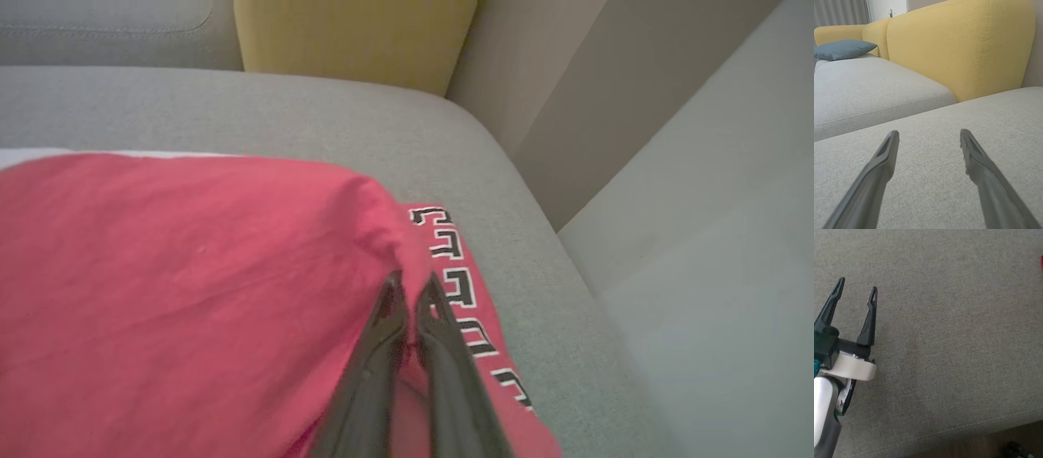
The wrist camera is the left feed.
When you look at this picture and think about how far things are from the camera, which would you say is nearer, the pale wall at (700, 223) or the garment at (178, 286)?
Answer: garment
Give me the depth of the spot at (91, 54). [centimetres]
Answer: 35.7
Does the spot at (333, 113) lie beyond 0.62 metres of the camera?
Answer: No.
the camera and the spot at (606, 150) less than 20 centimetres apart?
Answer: No.
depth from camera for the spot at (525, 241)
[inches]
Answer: 10.9
